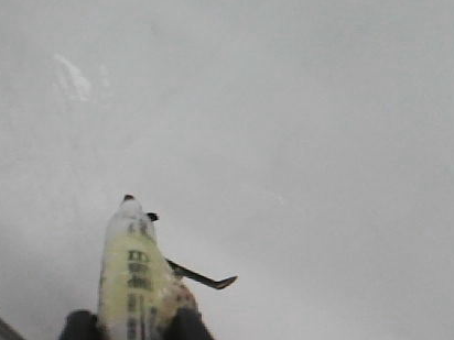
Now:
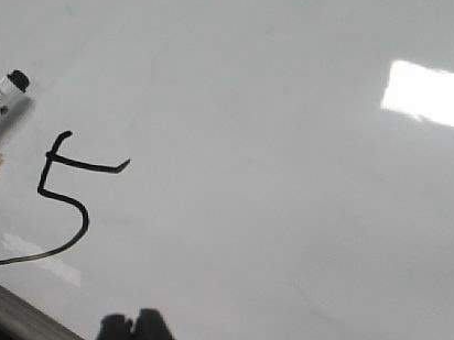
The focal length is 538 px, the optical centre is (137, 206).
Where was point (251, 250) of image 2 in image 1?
out of view
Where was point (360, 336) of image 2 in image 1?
out of view
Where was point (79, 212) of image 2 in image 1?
hidden
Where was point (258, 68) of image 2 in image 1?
[437, 195]
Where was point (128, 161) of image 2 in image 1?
[234, 278]
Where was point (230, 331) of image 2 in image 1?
out of view
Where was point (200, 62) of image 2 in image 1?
[350, 162]
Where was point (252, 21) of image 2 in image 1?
[441, 115]
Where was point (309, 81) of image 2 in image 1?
out of view
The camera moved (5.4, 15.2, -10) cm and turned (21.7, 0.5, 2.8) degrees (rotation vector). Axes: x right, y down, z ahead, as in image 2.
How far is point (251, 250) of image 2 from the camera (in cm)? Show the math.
In image 1: out of view, so can't triangulate
Depth ~ 28.4 cm
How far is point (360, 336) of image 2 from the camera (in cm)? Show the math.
In image 1: out of view, so can't triangulate
Depth ~ 25.7 cm
